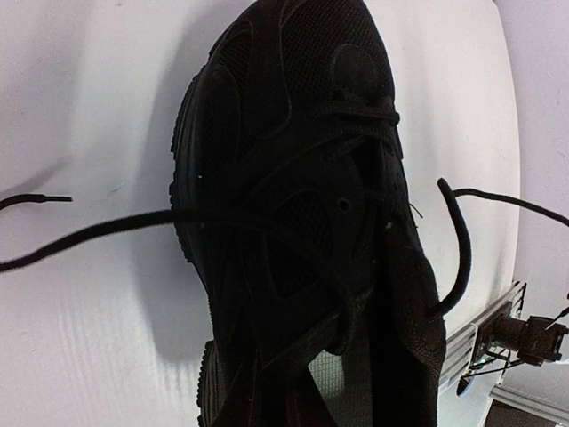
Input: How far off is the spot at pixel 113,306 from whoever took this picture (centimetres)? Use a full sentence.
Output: From the viewpoint of this photo, the spot at pixel 113,306 is 15.6 cm away.
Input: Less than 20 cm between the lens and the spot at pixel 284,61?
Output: Yes.
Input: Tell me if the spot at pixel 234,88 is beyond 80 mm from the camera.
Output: Yes.
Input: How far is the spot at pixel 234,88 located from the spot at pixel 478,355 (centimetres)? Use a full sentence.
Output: The direct distance between the spot at pixel 234,88 and the spot at pixel 478,355 works out to 59.1 cm.
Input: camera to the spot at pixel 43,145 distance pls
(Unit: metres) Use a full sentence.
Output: Relative to the camera, the spot at pixel 43,145 sits at a depth of 0.131 m.
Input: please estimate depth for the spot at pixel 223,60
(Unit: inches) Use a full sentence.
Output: The spot at pixel 223,60 is at a depth of 4.4 in.
